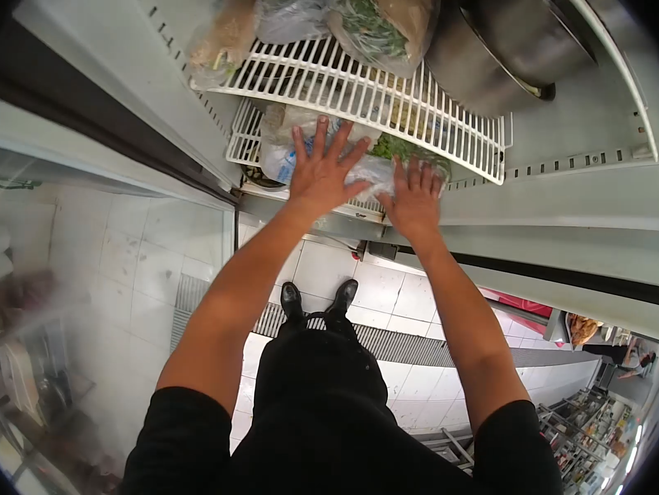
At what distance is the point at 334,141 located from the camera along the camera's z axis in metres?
0.390

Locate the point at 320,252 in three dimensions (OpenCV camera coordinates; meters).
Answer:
(-0.046, 0.028, 1.325)

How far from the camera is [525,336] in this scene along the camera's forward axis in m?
1.776

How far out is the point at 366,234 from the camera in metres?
0.893

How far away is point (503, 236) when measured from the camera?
1.286ft

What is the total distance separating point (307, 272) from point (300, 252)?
0.107m

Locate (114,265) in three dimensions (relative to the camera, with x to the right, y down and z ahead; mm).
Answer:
(-1301, 108, 1118)

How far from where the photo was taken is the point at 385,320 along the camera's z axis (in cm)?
143.6

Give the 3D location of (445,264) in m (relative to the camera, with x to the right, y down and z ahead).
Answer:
(0.182, 0.027, 0.368)

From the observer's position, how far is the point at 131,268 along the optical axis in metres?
1.146

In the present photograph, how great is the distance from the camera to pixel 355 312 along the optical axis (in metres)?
1.365

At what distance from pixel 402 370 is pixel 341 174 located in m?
1.522

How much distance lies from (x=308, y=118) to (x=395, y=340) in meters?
1.444

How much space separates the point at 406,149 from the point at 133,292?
1.572 meters

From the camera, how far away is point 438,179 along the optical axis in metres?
0.462

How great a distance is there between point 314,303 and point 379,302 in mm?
383

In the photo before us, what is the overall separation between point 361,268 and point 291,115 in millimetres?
1107

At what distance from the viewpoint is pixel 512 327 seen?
1.739 meters
